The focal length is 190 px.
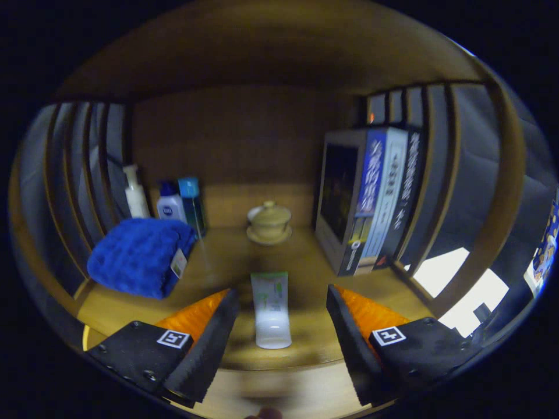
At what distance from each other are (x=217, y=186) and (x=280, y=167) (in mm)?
148

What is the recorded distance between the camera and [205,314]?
97 mm

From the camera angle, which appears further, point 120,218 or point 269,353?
point 120,218

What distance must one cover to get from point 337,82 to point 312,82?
51mm

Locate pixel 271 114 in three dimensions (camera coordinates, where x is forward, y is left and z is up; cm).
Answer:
(35.4, 1.8, 23.0)

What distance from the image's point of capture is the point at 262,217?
1.165ft

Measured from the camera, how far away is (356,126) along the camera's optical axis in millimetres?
383

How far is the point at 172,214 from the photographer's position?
353 mm

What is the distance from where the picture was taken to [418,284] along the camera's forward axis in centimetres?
22.6

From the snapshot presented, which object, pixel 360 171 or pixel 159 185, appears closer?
pixel 360 171

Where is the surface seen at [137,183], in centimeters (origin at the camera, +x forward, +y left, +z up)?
(33.3, 31.3, 7.0)

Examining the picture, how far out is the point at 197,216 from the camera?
369 millimetres

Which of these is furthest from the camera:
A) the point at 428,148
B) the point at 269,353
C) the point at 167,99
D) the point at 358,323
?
the point at 167,99

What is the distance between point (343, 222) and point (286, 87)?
0.34m

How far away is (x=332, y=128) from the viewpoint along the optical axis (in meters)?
0.38

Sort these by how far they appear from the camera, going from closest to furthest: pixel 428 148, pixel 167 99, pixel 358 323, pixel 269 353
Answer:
pixel 358 323
pixel 269 353
pixel 428 148
pixel 167 99

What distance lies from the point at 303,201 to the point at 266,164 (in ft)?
0.43

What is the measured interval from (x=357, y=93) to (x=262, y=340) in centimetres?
52.7

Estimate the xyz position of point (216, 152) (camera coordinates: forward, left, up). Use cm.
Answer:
(37.4, 13.4, 14.1)

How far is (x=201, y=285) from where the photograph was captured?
0.25 metres

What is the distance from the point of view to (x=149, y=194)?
0.38m

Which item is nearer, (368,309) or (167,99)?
(368,309)

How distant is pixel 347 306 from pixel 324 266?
215 millimetres
